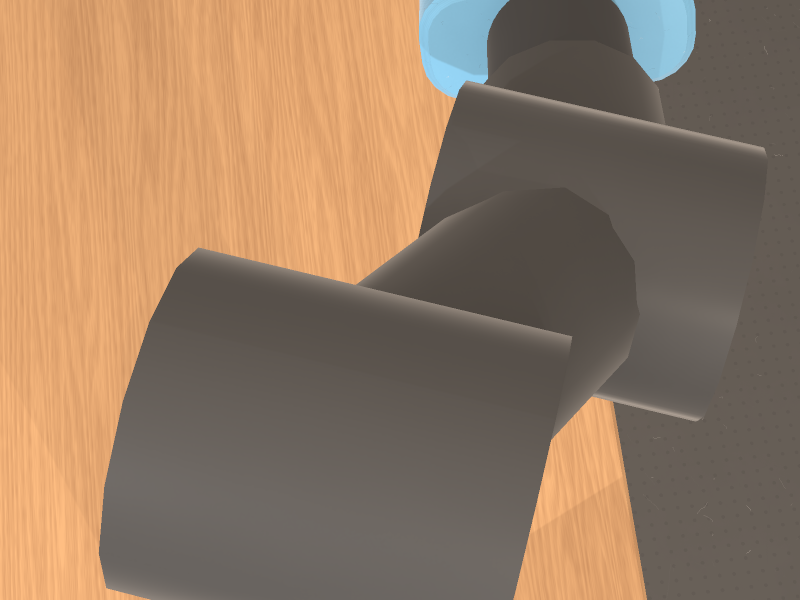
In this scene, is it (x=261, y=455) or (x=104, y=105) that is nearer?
(x=261, y=455)

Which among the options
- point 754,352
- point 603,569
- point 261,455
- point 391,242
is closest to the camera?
point 261,455

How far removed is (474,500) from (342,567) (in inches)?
1.27

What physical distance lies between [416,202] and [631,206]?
1.330ft

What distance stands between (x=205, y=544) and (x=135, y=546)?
1.6cm

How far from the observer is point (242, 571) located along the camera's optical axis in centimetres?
35.4

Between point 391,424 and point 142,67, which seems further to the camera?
point 142,67

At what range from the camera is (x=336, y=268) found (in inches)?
32.93

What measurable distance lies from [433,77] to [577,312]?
0.200 meters

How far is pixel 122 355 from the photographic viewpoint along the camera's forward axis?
2.683 ft

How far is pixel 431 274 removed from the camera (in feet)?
1.327

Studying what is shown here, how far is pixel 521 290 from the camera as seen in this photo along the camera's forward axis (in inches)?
16.06

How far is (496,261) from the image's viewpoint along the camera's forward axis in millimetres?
414

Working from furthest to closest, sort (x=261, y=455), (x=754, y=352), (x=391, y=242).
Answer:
(x=754, y=352), (x=391, y=242), (x=261, y=455)

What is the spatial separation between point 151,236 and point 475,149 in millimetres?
414

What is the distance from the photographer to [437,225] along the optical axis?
44.6 centimetres

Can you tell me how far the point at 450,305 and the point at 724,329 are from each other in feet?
0.308

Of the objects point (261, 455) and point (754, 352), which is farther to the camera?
point (754, 352)

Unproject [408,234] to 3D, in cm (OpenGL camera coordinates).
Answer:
(0.4, 3.4, -84.4)

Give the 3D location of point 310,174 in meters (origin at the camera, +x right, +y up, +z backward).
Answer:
(-0.047, 0.066, -0.857)

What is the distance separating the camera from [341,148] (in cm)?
86.2

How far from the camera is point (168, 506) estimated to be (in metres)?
0.349

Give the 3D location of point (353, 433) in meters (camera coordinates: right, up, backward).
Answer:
(-0.010, -0.028, -0.346)
